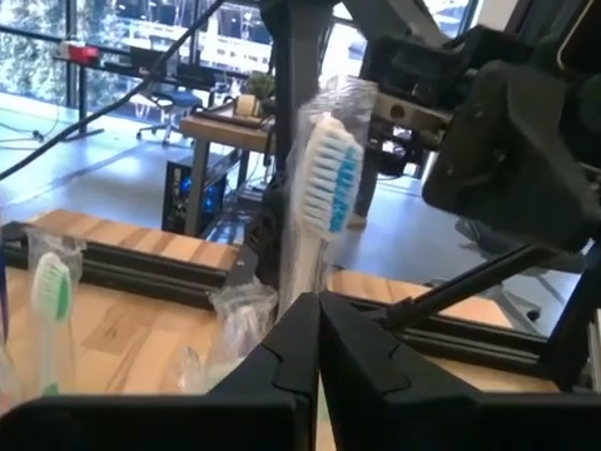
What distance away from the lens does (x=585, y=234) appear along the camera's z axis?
11.1 centimetres

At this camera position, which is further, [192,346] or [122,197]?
[122,197]

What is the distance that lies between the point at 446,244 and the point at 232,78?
2.424m

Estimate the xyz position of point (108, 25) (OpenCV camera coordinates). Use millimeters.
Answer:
(-1932, -2005, 3974)

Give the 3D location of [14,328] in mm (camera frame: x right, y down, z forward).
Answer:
(-286, 103, 388)

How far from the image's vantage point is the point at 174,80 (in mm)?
3807

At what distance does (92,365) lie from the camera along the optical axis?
0.371 metres

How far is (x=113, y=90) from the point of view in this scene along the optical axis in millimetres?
3937

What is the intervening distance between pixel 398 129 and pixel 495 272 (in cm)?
32.2

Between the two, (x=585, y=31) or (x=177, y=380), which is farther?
(x=177, y=380)

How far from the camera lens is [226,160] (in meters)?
2.438

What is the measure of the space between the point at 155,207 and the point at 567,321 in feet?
8.908

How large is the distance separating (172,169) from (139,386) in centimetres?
201.0

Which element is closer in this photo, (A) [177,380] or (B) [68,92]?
(A) [177,380]

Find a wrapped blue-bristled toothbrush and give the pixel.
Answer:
(321, 188)

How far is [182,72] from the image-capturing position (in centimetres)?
380.8

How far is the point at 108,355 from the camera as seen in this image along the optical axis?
38.7 centimetres

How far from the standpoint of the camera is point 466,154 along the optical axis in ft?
0.524
